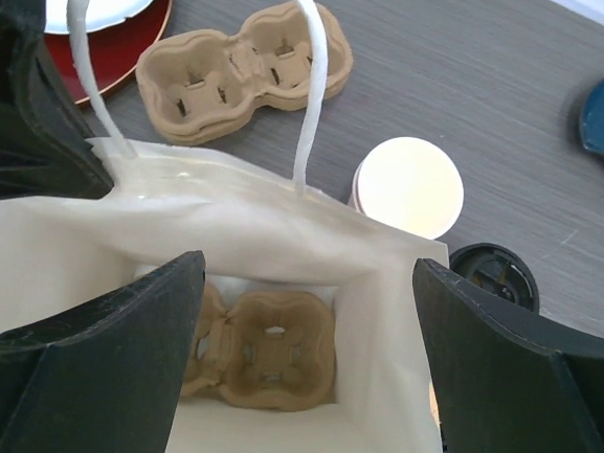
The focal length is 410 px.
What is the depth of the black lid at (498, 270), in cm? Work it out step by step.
True size ≈ 7.1 cm
Endpoints: (458, 250), (537, 290)
Size in the image = sqrt((537 - 458)^2 + (290 - 250)^2) = 89 px
Depth = focal length * true size / size in the image = 410 * 7.1 / 89 = 32.7 cm
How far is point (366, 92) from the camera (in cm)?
49.0
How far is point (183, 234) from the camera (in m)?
0.268
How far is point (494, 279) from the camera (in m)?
0.325
